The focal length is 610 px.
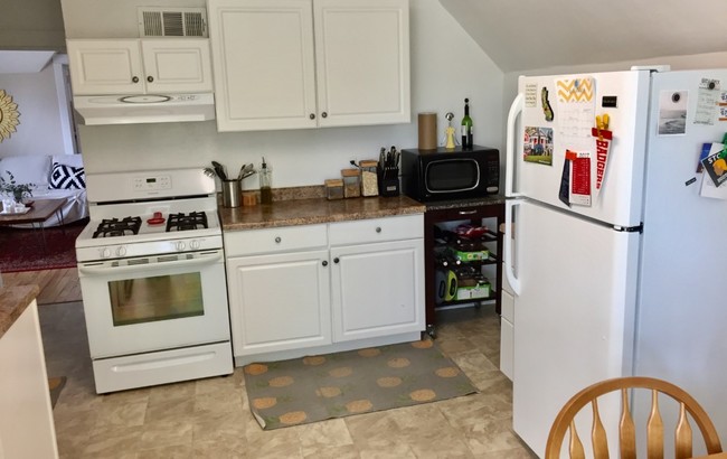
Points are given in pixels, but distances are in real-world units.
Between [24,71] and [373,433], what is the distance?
25.2 ft

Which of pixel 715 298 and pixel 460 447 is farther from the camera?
pixel 460 447

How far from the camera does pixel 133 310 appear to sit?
10.5 ft

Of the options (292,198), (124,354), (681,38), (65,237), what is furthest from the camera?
(65,237)

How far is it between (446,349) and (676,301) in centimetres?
186

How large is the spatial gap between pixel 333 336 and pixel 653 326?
199 cm

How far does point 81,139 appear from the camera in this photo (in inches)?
142

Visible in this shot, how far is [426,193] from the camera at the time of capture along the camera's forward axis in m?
3.72

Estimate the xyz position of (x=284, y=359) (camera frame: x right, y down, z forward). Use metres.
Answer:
(-0.46, 0.77, 3.58)

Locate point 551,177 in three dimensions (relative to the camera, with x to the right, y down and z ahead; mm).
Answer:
(677, -187, 2188)

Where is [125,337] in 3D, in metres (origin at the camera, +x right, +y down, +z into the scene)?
(-1.25, 0.57, 3.20)

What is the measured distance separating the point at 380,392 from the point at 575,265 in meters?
1.45

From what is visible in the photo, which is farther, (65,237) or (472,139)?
(65,237)

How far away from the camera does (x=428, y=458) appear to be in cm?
261

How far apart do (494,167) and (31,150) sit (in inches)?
277

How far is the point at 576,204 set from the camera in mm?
2039

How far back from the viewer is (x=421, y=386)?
3.21m

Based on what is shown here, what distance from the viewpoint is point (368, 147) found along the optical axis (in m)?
4.05

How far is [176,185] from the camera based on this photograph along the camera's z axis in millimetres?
3646

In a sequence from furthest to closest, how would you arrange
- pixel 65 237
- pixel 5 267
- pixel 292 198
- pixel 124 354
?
pixel 65 237 → pixel 5 267 → pixel 292 198 → pixel 124 354

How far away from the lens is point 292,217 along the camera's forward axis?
3.39 metres

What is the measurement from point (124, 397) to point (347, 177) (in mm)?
1806

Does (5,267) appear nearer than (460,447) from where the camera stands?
No
